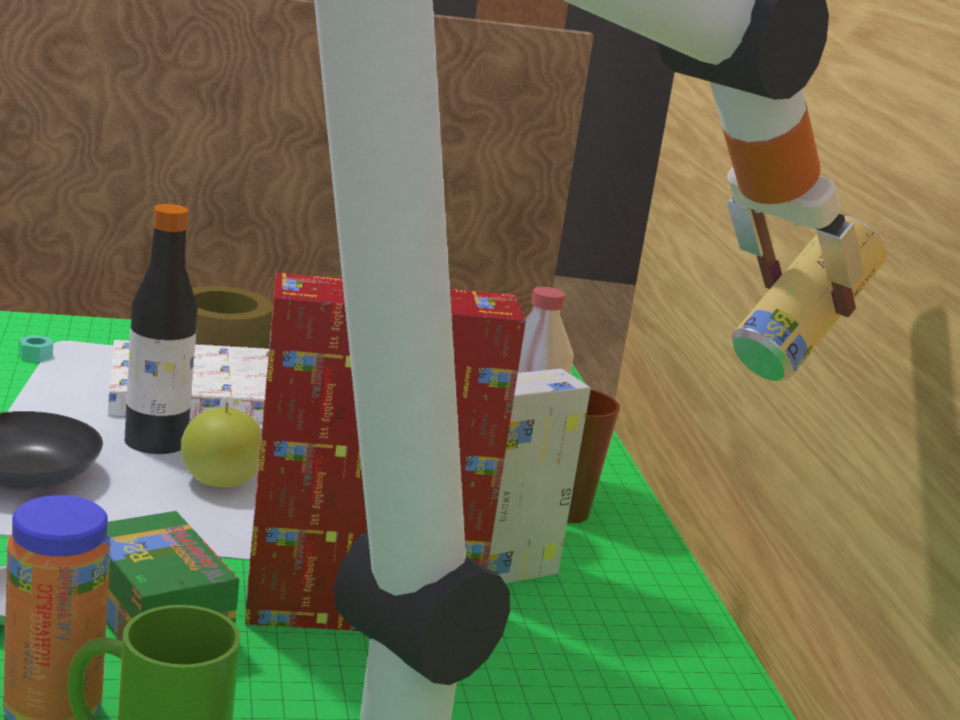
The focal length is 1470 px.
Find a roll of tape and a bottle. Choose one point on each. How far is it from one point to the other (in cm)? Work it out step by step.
Roll of tape: pixel (237, 325), depth ≈ 161.5 cm
Bottle: pixel (162, 342), depth ≈ 134.1 cm
Offset in the image plane ≈ 3.2 cm
Depth offset = 161.5 − 134.1 = 27.4 cm
Distance = √(offset in the image plane² + depth offset²) = √(3.2² + 27.4²) = 27.6 cm
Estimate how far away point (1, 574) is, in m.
1.115
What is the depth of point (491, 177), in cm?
185.7
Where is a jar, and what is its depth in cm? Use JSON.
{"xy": [54, 605], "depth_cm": 92.9}
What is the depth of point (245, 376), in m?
1.518
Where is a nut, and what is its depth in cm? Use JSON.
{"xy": [35, 348], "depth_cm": 154.2}
